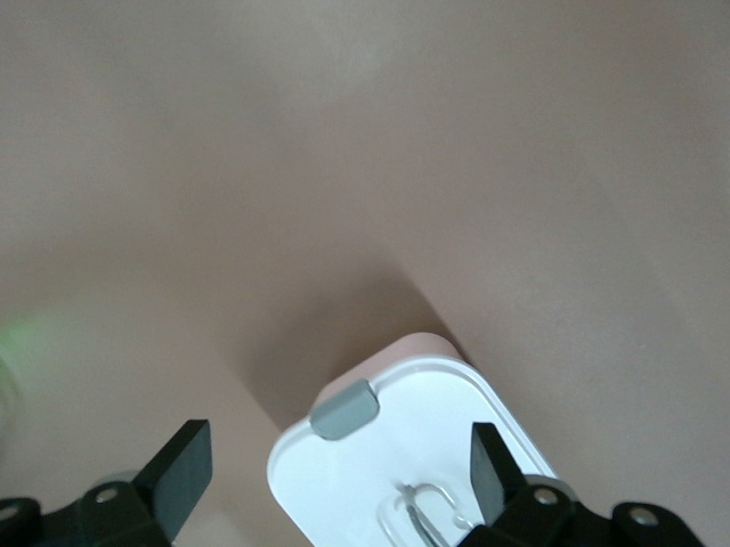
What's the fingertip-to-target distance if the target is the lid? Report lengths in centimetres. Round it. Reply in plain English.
The gap is 27 cm.
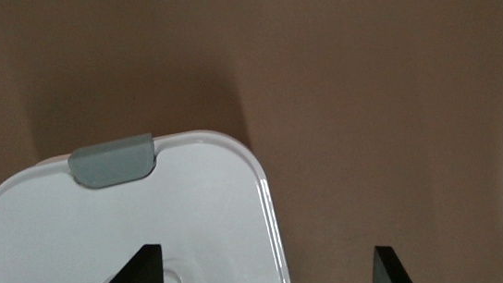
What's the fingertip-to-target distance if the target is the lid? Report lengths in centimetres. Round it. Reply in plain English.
The gap is 23 cm.
